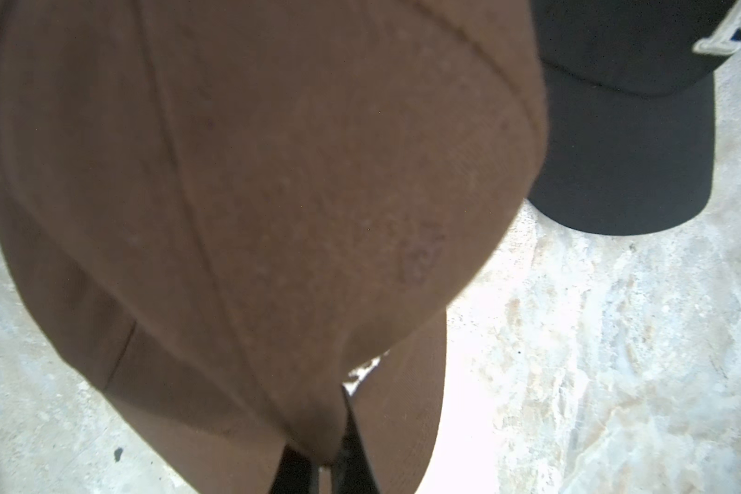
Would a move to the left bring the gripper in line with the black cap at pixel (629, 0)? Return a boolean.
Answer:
false
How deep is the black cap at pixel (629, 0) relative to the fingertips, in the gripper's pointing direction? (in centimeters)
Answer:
Ignoring sideways offset, the black cap at pixel (629, 0) is ahead of the fingertips along the approach axis by 13.1 cm.
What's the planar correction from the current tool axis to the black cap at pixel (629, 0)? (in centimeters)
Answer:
To center the black cap at pixel (629, 0) on the tool axis, the gripper moves 15.9 cm to the right and 11.1 cm up.
